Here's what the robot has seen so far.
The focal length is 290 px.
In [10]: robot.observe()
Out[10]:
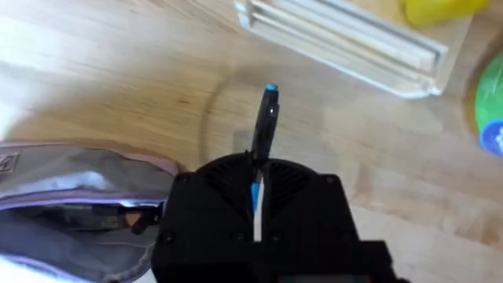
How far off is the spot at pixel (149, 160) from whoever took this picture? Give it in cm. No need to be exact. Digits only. 31
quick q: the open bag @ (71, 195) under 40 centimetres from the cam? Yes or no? Yes.
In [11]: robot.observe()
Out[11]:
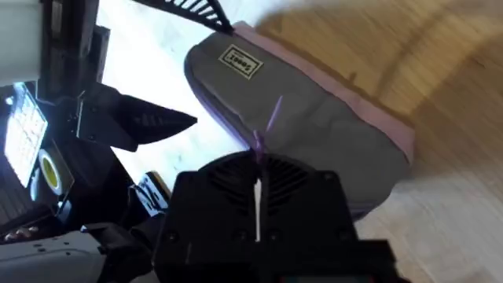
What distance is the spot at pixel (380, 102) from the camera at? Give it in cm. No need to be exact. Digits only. 26
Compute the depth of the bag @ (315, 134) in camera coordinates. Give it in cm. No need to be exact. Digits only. 23
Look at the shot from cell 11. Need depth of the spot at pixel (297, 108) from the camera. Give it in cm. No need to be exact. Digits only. 23
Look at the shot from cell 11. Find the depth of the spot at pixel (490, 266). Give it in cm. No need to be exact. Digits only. 24
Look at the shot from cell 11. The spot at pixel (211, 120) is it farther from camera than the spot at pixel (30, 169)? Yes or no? No.
